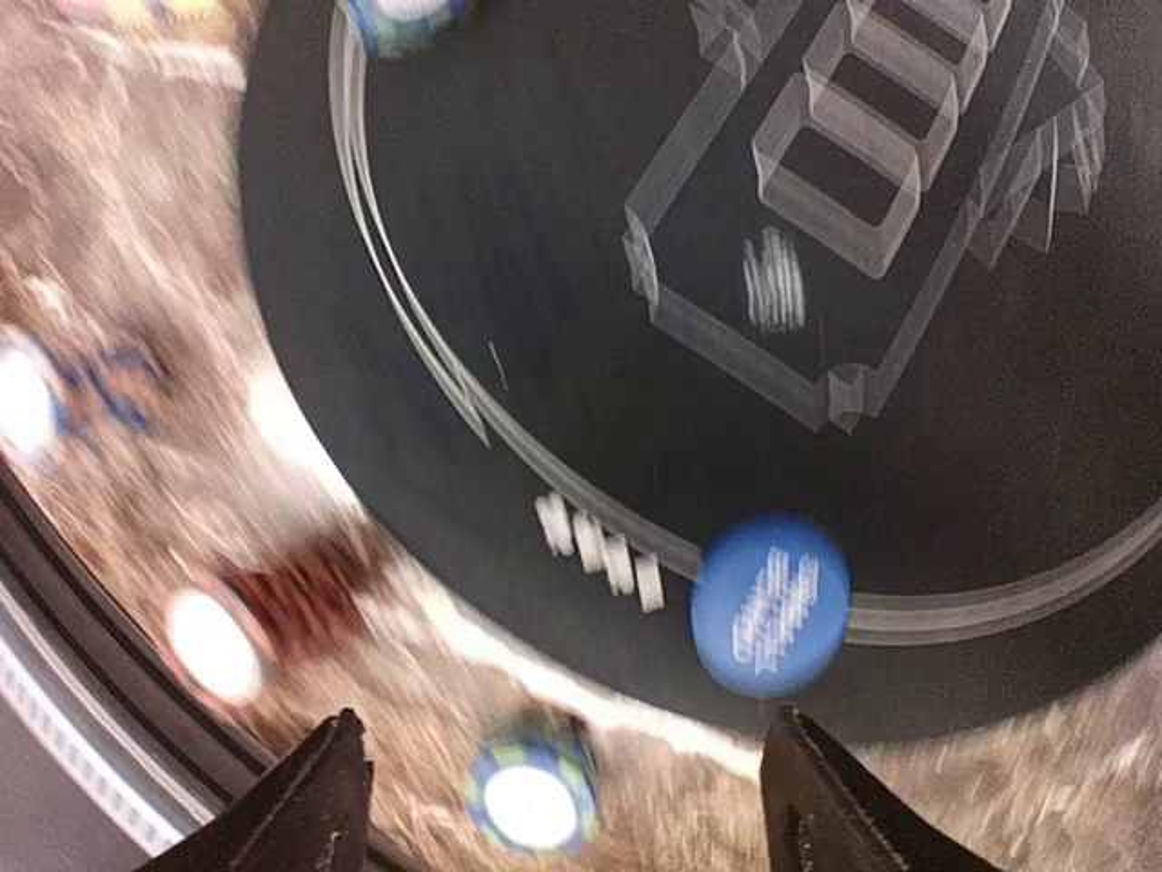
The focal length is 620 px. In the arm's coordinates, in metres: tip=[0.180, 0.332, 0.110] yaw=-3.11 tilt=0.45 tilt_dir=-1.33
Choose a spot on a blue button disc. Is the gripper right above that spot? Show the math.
Blue button disc: at (768, 605)
Going straight down, the gripper lands at: (596, 610)
Gap right in the image: about 0.050 m
Gap up in the image: about 0.002 m
Image right, in the arm's axes = (cos(yaw), sin(yaw)) = (cos(-3.11), sin(-3.11)) = (-1.000, -0.032)
Image up, in the arm's axes = (-sin(yaw), cos(yaw)) = (0.032, -1.000)
Move = gap right * image right + gap up * image up = 0.050 * (-1.000, -0.032) + 0.002 * (0.032, -1.000) = (-0.050, -0.004) m
Goal = tip + move = (0.180, 0.332) + (-0.050, -0.004) = (0.130, 0.328) m
Length of the move = sqrt((-0.050)^2 + (-0.004)^2) = 0.050 m
Lined up (within 0.02 m)? 0.050 >= 0.02, so no
